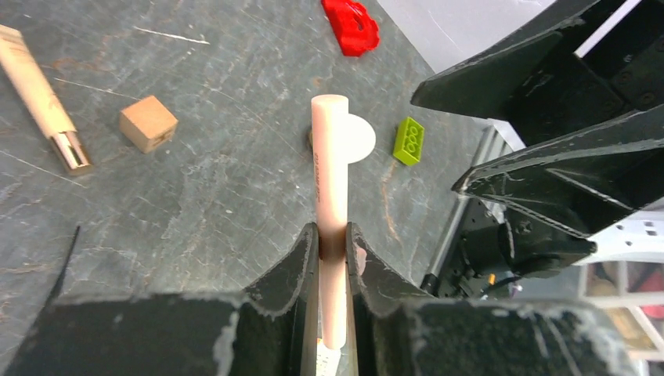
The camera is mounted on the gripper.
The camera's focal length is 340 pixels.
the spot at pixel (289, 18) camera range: 44.4 centimetres
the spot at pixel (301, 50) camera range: 43.6 centimetres
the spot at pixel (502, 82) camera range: 18.3 centimetres
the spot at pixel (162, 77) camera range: 31.7 centimetres
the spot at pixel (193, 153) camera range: 31.0 centimetres
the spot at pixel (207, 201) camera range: 30.3 centimetres
